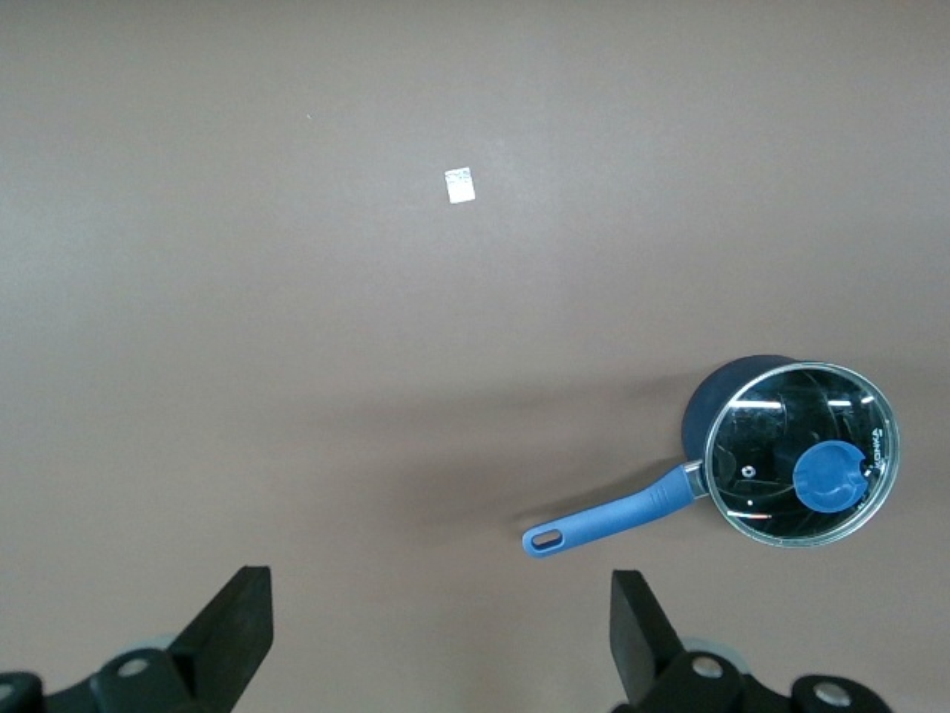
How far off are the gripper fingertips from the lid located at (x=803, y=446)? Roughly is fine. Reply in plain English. Straight-line range from the fingertips to the lid located at (x=803, y=446): 17 inches.
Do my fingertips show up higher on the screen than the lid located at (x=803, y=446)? No.
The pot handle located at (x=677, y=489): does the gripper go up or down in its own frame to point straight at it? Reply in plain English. To aim directly at the pot handle located at (x=677, y=489), the end effector must shift, in its own frame, down.
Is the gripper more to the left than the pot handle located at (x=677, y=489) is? Yes.
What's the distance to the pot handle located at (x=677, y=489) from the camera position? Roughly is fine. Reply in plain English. The picture puts the pot handle located at (x=677, y=489) at a depth of 20 inches.
